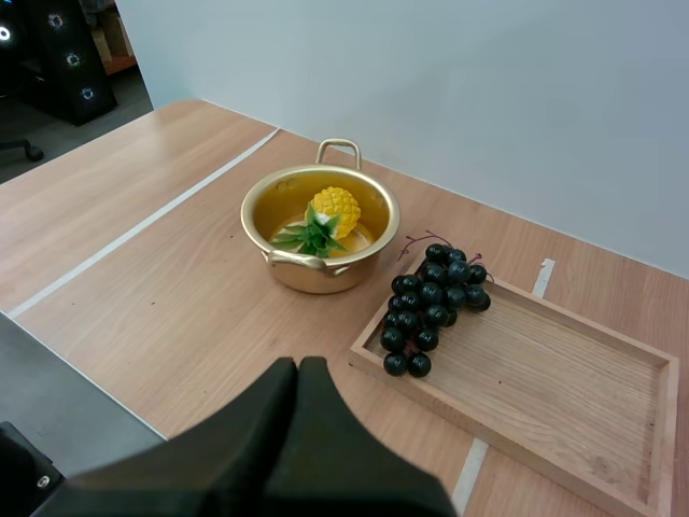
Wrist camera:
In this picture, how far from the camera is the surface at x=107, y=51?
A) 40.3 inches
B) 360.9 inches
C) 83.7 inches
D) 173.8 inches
C
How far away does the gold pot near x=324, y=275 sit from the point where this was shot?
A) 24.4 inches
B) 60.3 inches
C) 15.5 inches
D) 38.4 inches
C
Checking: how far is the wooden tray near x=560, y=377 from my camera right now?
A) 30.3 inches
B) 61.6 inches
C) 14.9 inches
C
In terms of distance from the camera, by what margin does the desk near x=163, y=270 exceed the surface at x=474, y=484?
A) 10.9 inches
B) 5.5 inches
B
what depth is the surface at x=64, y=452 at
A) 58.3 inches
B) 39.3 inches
B
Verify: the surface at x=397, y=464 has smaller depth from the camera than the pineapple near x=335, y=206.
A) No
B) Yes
B
